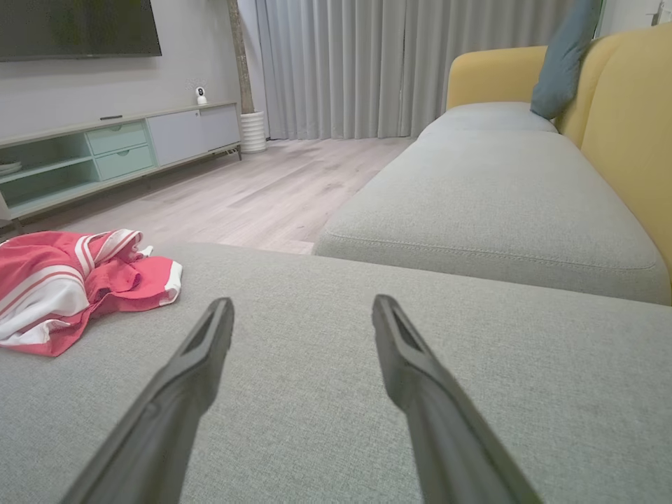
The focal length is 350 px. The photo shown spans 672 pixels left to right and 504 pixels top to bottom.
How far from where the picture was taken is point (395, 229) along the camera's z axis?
0.638 m

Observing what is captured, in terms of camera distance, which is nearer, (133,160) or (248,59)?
(133,160)

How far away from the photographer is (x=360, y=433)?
8.79 inches

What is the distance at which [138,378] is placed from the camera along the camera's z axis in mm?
277

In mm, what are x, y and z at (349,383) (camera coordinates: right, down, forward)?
(11, 102, 261)

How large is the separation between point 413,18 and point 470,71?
1189 mm

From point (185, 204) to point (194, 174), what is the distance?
0.875 m

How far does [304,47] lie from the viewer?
147.58 inches

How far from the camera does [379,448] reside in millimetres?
213

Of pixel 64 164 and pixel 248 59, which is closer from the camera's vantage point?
pixel 64 164

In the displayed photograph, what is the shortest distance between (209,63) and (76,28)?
1.307 m

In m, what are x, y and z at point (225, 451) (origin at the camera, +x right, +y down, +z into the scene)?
(-0.074, 0.135, 0.215)

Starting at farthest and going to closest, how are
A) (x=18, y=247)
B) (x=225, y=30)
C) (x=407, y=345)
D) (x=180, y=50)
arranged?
(x=225, y=30), (x=180, y=50), (x=18, y=247), (x=407, y=345)

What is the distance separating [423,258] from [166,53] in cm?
309.0

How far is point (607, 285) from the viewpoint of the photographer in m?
0.517

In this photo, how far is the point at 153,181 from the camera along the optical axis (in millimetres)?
2675

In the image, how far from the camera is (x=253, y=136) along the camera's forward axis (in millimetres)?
3469

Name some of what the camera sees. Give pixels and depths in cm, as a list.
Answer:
- garment (59, 287): 34.7 cm
